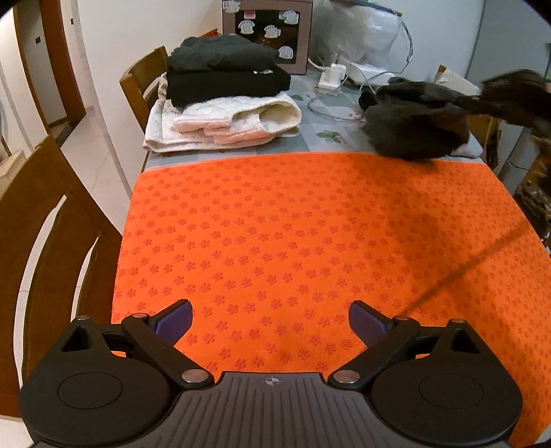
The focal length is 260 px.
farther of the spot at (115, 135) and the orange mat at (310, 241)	spot at (115, 135)
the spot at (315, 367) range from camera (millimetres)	228
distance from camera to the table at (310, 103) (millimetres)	583
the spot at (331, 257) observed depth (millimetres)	307
